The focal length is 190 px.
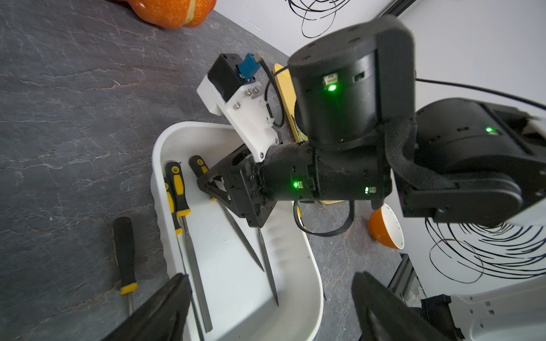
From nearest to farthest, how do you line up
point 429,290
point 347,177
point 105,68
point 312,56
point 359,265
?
1. point 312,56
2. point 347,177
3. point 105,68
4. point 359,265
5. point 429,290

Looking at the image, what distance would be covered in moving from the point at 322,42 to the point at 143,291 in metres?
0.243

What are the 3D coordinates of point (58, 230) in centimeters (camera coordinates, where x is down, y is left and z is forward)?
(4.4, 17.6, 15.7)

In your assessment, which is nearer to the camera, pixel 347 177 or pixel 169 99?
pixel 347 177

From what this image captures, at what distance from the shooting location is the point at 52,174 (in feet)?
0.548

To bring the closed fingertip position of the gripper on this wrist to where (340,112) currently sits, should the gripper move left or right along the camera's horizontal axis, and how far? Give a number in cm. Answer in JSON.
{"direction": "right", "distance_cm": 4.2}

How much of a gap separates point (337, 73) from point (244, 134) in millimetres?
97

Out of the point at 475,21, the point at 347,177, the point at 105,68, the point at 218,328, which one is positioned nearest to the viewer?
the point at 347,177

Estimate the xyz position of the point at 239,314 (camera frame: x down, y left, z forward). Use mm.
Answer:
(155, 37, 223)

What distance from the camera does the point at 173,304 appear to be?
7.8cm

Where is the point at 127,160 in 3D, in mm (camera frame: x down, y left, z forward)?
(-12, 158, 210)

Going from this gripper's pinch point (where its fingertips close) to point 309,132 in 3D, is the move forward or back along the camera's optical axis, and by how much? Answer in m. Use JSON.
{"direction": "forward", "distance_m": 0.039}

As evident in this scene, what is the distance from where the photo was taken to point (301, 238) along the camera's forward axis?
254mm

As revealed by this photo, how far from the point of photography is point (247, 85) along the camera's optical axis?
177mm

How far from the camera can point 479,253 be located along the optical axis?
0.551 metres

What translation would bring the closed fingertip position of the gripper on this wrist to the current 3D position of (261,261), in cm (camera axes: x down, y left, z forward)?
(6.7, 1.4, 17.4)

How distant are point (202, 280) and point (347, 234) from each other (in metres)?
0.360

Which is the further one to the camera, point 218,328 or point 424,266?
point 424,266

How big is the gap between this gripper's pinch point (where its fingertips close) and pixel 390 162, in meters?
0.100

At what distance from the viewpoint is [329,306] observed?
1.075 ft

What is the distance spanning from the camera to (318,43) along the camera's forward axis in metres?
0.125

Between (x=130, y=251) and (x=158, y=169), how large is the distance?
73 mm

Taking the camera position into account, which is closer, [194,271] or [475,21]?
[194,271]

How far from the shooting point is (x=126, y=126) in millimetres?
223

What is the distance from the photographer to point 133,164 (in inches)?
8.36

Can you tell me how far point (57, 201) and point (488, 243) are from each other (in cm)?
89.9

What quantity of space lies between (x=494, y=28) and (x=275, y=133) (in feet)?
2.444
